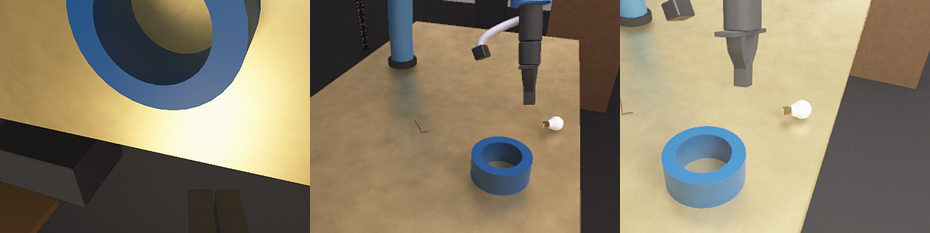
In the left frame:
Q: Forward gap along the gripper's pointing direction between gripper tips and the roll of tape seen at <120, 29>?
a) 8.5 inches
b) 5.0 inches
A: b
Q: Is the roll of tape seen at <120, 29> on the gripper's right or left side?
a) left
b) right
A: a
